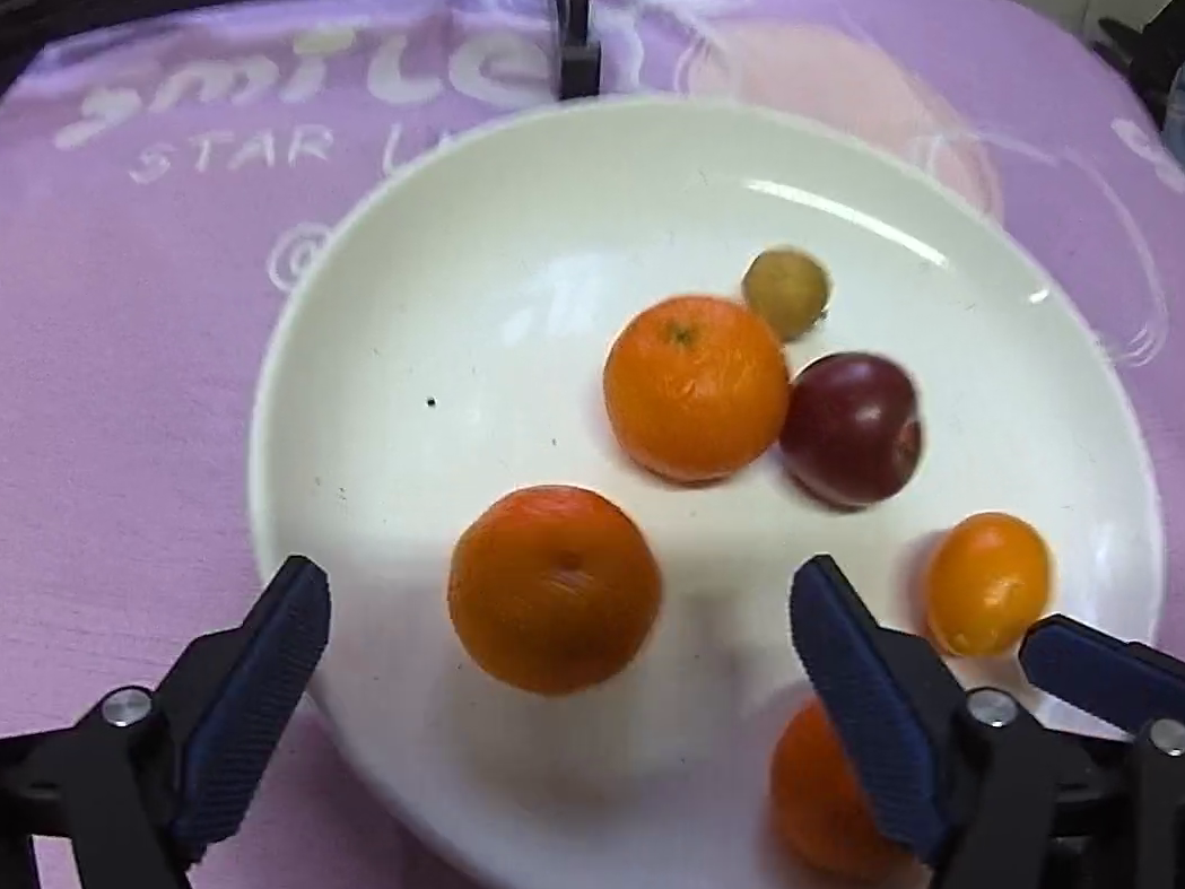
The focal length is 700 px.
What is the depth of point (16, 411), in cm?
17.5
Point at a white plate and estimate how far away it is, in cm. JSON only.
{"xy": [433, 364], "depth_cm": 18.9}
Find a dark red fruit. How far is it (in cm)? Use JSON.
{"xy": [853, 404], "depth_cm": 15.5}
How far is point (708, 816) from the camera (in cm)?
12.8
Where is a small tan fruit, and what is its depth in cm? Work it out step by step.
Pixel: (784, 282)
Endpoints: (756, 257), (818, 319)
Size in pixels = √((818 - 756)² + (319 - 257)²) = 88 px
Physical size ≈ 2.6 cm
Distance = focal length × physical size / size in pixels = 700 × 2.6 / 88 = 20.7 cm
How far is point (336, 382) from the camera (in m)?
0.17
